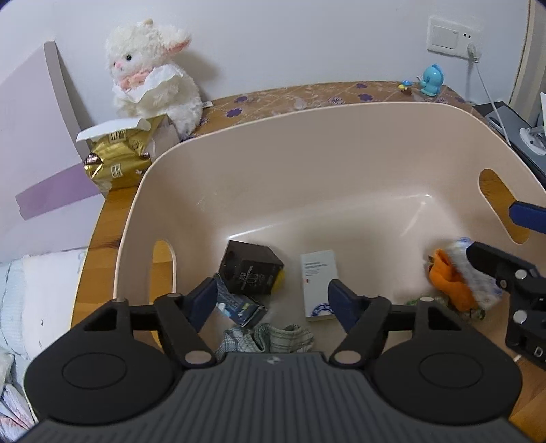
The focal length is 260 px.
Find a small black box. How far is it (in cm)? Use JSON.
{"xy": [249, 268], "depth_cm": 19.3}
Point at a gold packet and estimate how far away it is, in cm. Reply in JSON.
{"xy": [116, 163], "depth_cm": 31.7}
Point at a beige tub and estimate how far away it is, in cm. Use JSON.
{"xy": [378, 183], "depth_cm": 25.4}
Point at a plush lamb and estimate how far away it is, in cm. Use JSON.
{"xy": [150, 85], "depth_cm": 31.4}
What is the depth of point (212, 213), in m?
0.239
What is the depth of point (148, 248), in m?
0.155
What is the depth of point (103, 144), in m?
0.316
